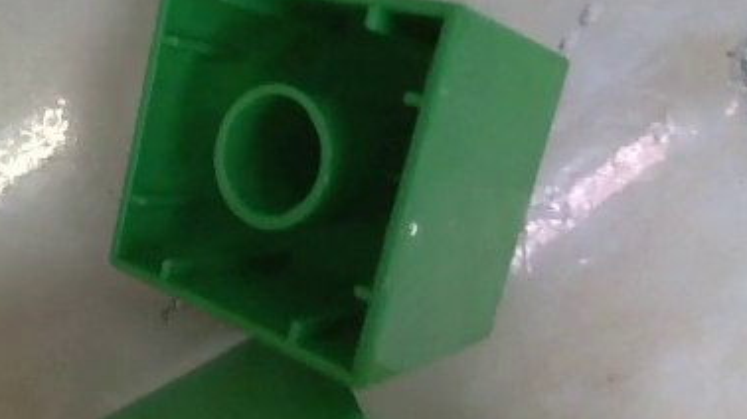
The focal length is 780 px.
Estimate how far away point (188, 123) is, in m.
0.08
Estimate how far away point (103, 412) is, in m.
0.09
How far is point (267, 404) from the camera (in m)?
0.08
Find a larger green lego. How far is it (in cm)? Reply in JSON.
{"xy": [338, 151], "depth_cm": 6.7}
